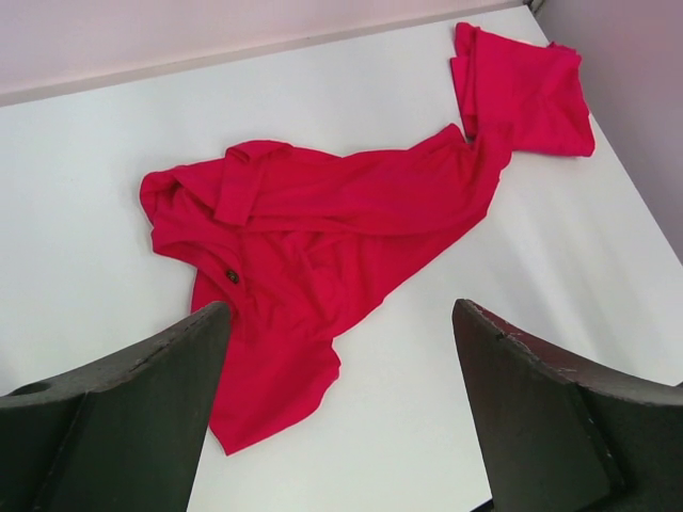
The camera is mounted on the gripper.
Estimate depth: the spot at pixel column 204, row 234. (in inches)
Maybe 20.0 inches.
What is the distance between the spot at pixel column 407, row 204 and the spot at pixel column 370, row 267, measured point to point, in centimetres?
It's about 10.6 centimetres.
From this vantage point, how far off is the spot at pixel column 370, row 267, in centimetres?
Around 56.1 centimetres.
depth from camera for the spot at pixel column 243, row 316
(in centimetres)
50.3 centimetres.
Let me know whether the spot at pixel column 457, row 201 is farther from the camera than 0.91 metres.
no
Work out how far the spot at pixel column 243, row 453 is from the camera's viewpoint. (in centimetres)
Looks like 47.7 centimetres.
